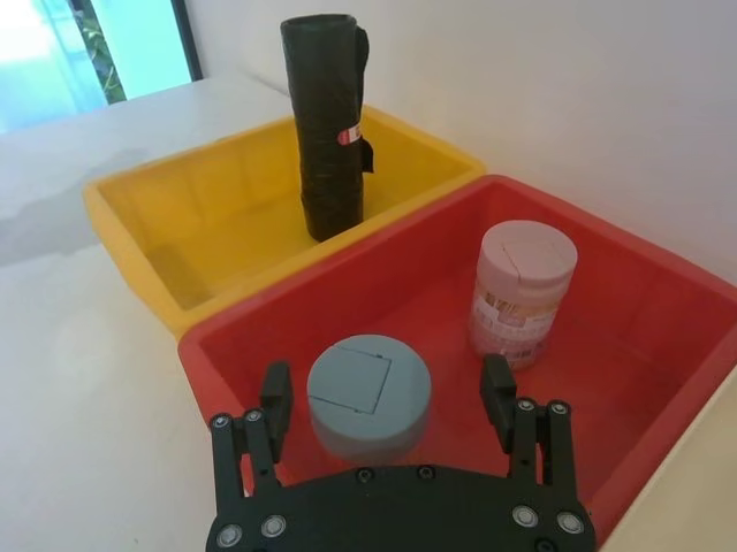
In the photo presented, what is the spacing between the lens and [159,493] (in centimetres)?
23.4

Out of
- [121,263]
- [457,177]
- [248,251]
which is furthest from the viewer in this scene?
[248,251]

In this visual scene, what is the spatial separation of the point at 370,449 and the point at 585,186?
0.916ft

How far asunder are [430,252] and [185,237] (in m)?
0.209

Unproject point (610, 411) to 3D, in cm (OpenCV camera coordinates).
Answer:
(13.4, 7.5, 25.1)

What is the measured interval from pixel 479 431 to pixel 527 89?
25.7 centimetres

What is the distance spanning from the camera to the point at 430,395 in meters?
0.173

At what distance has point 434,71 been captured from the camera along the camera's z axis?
40.8cm

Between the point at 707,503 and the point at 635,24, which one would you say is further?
the point at 635,24

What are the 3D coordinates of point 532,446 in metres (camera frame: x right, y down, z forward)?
(0.049, 0.052, 0.136)

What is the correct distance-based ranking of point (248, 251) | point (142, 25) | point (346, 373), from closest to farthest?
point (346, 373) → point (248, 251) → point (142, 25)

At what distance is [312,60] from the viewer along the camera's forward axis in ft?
0.897

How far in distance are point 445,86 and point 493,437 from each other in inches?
12.05

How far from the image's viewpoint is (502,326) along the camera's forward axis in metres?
0.249

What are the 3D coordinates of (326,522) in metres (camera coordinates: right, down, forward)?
(-0.010, 0.055, 0.101)

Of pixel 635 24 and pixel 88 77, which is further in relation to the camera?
pixel 88 77

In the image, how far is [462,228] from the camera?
0.315 m

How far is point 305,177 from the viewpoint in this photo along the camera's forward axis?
13.20 inches

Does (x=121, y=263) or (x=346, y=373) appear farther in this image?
(x=121, y=263)

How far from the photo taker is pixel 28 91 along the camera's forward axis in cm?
171.9

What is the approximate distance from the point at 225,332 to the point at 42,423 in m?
0.143

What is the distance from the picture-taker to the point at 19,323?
320 millimetres

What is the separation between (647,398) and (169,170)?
0.360 m
